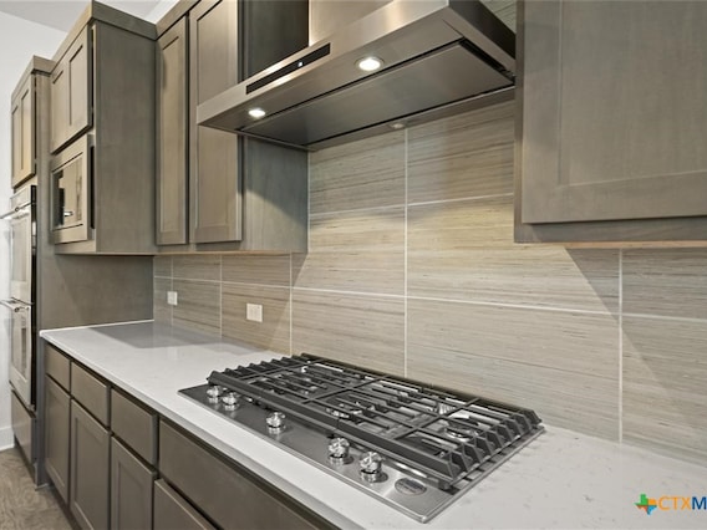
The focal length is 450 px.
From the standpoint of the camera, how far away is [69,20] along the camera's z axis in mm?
3057

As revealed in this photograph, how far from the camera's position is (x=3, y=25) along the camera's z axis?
297 centimetres

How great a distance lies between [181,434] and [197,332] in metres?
1.26

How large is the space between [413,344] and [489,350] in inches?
10.2

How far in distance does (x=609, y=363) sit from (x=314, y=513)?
73cm

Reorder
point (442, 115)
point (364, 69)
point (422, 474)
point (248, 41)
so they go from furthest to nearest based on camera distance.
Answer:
point (248, 41) → point (442, 115) → point (364, 69) → point (422, 474)

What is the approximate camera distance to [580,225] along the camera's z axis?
31.3 inches

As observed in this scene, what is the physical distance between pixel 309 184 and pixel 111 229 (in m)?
1.00

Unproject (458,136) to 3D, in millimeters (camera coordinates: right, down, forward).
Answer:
(308, -378, 1315)

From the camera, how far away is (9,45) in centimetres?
301

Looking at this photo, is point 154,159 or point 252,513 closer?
point 252,513

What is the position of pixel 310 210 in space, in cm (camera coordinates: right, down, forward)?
(-18, -22, 181)

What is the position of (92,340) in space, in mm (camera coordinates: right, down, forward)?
(-1321, 381, 2226)

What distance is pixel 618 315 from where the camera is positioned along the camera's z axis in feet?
3.35

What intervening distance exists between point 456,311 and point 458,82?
628 millimetres

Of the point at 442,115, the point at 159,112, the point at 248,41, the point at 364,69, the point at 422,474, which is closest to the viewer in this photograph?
the point at 422,474

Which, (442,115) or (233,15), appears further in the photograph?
(233,15)

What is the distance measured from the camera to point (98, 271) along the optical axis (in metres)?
2.62

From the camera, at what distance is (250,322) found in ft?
6.82

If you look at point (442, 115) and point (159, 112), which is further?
point (159, 112)

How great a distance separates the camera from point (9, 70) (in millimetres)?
3013

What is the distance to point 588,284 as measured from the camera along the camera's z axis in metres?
1.06

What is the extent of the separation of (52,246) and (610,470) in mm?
2778
